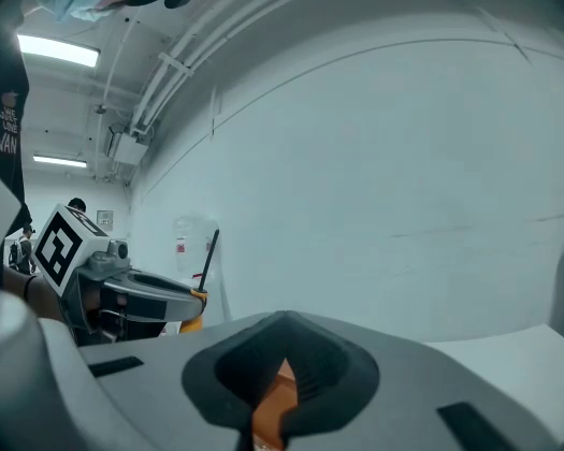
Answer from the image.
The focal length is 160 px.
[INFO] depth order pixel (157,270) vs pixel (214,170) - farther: pixel (157,270)
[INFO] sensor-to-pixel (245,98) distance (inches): 43
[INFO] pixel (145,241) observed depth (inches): 92
